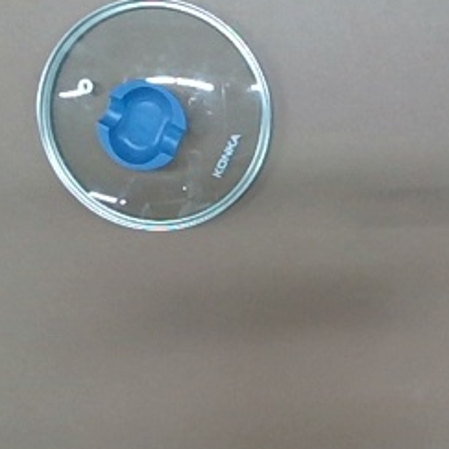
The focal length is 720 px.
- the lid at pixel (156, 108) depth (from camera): 0.488 meters.
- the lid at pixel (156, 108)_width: 0.169 meters.
